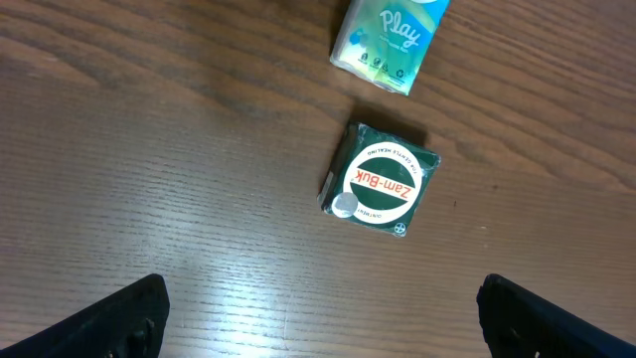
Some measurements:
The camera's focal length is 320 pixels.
The camera depth at the green pack at (383, 168) is 20.9 centimetres.
The left/right gap between the gripper fingers and the green pack at (383, 168) measures 4.1 centimetres to the right.
